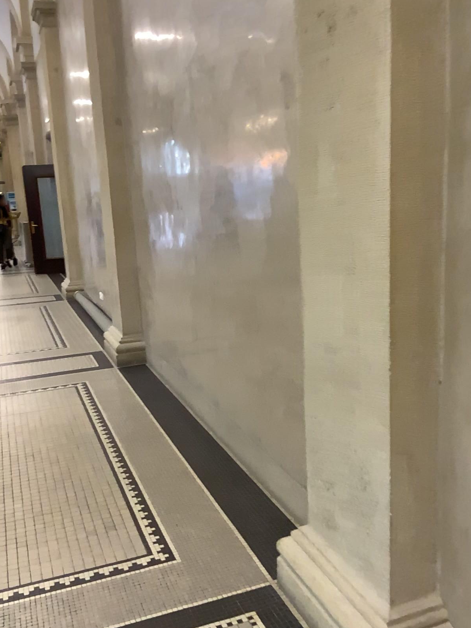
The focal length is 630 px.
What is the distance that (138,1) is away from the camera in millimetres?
4492

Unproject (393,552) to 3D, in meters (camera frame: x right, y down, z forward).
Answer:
(0.47, 0.71, 1.87)

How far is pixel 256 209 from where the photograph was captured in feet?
9.79

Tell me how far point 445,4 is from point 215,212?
204cm

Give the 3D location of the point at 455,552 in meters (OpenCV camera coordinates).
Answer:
(0.65, 0.70, 1.86)

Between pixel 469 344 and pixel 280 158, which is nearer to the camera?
pixel 469 344

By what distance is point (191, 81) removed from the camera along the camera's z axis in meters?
3.65

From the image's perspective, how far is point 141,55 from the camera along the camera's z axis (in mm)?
4566

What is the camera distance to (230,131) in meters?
3.19

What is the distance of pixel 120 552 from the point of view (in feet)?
9.06

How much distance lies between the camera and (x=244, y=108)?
2968mm

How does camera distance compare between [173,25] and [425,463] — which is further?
[173,25]

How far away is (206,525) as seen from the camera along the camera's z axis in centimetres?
294

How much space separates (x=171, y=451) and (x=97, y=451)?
46 centimetres

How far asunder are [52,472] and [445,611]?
2.37m

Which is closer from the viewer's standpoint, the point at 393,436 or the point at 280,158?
the point at 393,436

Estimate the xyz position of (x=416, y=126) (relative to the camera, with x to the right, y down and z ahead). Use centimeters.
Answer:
(48, -49, 167)

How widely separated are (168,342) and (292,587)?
2821 millimetres

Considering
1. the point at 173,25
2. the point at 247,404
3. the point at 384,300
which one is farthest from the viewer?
the point at 173,25

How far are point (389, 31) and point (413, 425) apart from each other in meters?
1.06

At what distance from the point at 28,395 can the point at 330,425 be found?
345 cm

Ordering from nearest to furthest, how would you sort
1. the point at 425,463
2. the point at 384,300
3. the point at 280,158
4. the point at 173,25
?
the point at 384,300, the point at 425,463, the point at 280,158, the point at 173,25

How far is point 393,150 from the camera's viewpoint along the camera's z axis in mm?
1657
